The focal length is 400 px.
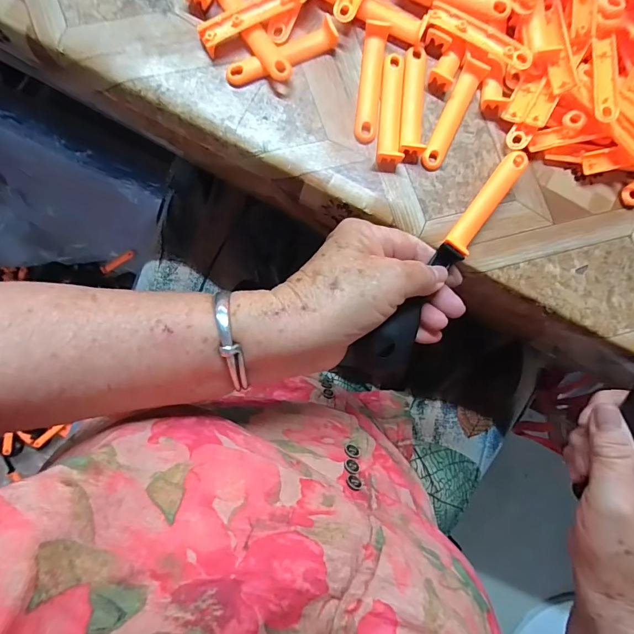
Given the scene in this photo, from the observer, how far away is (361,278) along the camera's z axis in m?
0.206

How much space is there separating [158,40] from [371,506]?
0.338m

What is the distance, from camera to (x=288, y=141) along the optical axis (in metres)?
0.260

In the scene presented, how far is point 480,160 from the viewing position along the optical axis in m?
0.272

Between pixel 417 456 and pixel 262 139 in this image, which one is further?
pixel 417 456

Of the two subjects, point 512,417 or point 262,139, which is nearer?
point 262,139

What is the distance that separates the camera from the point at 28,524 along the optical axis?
0.140 m

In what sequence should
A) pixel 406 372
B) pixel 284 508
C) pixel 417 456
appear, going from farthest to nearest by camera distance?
pixel 406 372
pixel 417 456
pixel 284 508

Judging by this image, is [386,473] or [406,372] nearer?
[386,473]

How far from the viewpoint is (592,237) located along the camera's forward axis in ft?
0.900

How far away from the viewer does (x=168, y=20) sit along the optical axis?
0.259 meters

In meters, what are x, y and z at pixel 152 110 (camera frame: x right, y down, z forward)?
(-0.108, -0.135, 0.260)

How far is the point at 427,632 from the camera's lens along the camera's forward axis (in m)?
0.194

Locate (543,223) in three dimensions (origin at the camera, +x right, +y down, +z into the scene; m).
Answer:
(0.156, -0.064, 0.272)

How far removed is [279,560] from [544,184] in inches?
11.15

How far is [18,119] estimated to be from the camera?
0.517 metres

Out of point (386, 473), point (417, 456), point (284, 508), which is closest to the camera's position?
point (284, 508)

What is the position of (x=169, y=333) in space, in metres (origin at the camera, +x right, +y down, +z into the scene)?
(-0.071, 0.008, 0.190)

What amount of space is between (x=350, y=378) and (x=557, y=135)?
298mm

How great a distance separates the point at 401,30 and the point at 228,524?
0.315 metres

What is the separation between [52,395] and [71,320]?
3.6 cm

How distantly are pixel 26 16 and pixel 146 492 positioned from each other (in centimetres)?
29.6

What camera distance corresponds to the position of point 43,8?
24.9 cm
